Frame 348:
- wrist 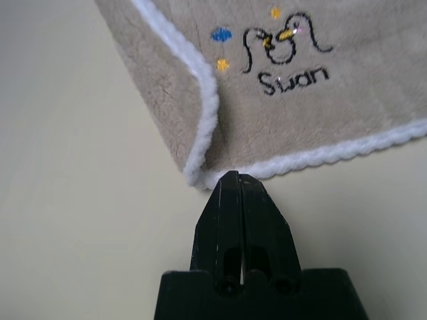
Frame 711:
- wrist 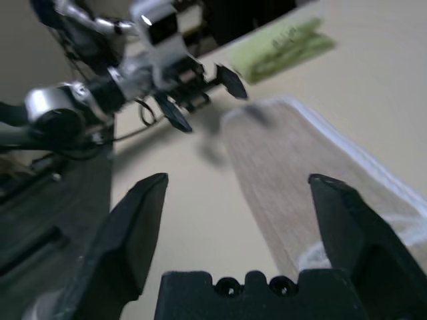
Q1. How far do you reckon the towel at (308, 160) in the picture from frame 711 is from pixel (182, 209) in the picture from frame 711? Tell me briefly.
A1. 14.3 cm or so.

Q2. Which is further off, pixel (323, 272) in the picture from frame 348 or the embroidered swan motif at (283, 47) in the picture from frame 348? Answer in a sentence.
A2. The embroidered swan motif at (283, 47) in the picture from frame 348 is more distant.

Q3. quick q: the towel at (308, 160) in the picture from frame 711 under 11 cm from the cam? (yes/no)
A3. No.

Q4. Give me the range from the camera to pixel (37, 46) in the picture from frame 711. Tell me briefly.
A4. Looks like 176.3 cm.

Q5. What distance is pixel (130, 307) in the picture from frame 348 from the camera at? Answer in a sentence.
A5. Pixel (130, 307) in the picture from frame 348 sits about 13.7 cm away.

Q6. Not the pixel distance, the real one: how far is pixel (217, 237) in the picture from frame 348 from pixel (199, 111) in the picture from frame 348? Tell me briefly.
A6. roughly 6.8 cm

